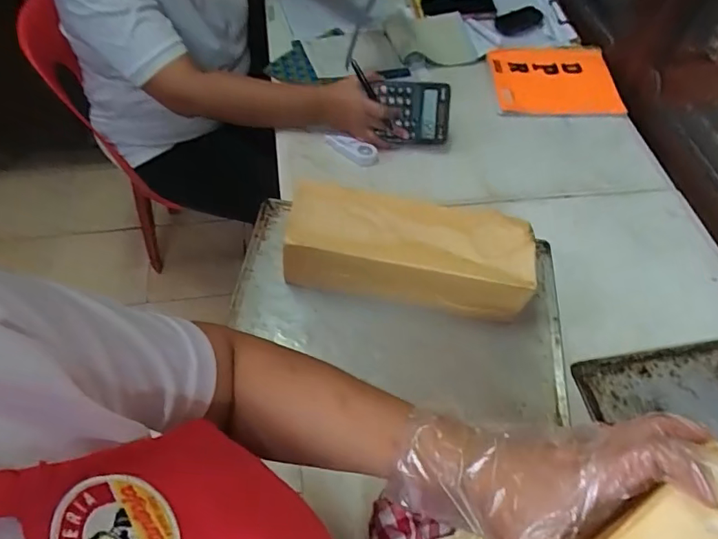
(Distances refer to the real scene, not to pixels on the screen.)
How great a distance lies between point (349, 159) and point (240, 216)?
323 mm

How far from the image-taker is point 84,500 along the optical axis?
0.654ft

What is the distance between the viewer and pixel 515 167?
2.865 ft

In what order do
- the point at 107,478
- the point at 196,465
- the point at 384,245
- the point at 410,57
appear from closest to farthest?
1. the point at 107,478
2. the point at 196,465
3. the point at 384,245
4. the point at 410,57

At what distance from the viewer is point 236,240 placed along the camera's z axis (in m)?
1.605

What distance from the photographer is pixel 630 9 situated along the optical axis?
1034 mm

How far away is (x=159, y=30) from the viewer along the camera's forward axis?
2.534 feet

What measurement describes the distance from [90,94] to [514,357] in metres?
0.893

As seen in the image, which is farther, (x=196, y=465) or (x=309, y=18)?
(x=309, y=18)

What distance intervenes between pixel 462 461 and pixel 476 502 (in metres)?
0.025

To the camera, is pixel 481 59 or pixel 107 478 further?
pixel 481 59

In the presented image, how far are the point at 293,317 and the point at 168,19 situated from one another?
0.508 meters

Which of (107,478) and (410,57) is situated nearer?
(107,478)

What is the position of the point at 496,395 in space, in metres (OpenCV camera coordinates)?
(0.178, 0.163, 0.658)

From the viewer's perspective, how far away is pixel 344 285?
675 millimetres

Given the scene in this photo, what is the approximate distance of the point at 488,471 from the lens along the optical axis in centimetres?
31.5

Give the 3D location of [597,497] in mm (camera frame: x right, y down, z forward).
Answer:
(134, 128, 285)

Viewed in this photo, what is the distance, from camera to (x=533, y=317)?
27.87 inches

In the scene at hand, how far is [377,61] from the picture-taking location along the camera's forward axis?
0.966m

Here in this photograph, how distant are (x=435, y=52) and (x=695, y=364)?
0.675 m

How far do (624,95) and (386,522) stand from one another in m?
1.052

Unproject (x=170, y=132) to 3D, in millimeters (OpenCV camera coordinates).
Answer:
(-352, -256, 951)

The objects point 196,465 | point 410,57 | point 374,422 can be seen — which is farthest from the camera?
point 410,57
